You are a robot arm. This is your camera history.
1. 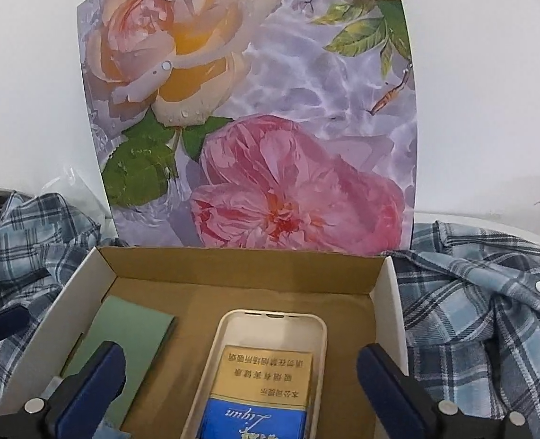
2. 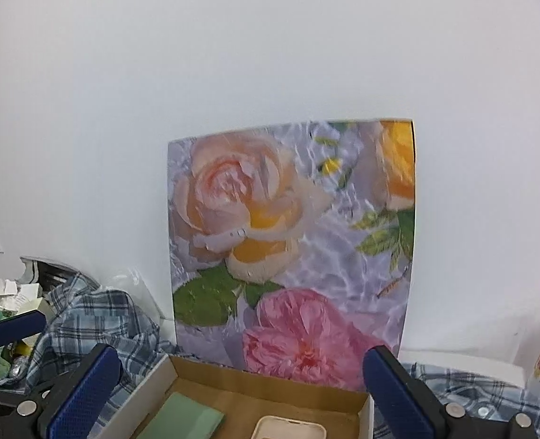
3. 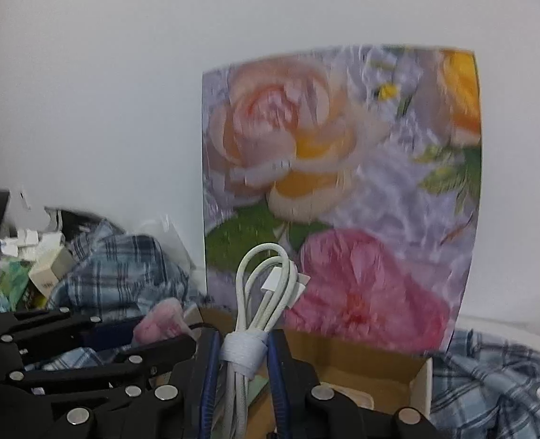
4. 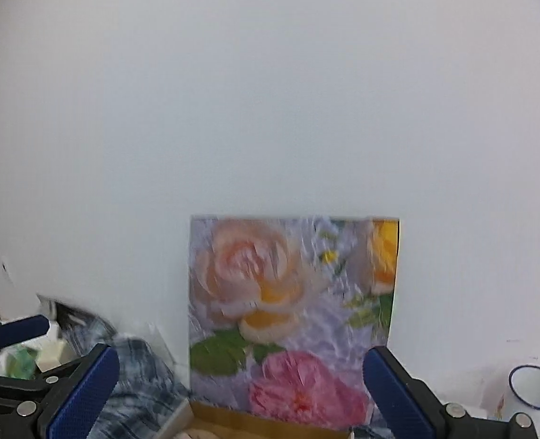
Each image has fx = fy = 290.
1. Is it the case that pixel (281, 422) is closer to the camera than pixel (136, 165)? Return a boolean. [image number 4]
true
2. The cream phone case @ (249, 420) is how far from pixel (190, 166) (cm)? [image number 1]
19.5
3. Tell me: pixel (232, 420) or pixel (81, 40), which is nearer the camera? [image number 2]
pixel (232, 420)
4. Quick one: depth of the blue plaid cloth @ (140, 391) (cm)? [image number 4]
35.6
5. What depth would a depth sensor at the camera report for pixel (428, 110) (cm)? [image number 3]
21.2
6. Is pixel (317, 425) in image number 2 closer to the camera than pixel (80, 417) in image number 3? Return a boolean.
false
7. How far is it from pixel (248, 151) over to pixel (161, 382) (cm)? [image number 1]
17.7
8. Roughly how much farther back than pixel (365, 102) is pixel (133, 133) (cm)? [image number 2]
9.9
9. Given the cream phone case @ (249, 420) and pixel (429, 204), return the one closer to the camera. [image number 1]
cream phone case @ (249, 420)
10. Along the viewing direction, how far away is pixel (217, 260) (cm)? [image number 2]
34.0
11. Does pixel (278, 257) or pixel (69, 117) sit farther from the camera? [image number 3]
pixel (69, 117)
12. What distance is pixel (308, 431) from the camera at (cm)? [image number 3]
6.0
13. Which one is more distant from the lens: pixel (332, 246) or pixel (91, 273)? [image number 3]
pixel (91, 273)
